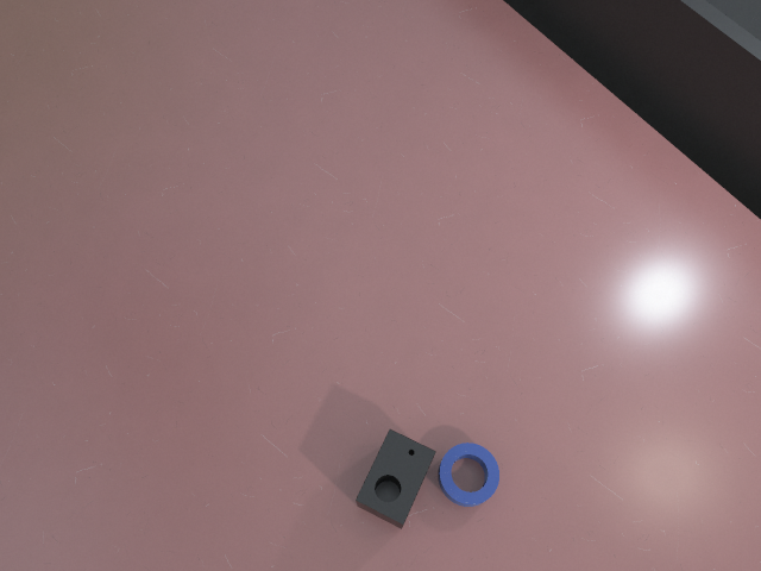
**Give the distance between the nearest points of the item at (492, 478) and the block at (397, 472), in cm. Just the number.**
0.8

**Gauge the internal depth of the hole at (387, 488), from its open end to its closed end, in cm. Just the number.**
3.7

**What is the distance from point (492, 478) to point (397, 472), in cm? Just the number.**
8.9

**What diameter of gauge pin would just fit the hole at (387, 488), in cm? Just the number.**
2.2

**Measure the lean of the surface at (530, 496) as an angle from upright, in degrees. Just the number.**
90

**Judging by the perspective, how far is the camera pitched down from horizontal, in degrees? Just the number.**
66

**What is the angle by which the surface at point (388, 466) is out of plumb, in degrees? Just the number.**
90

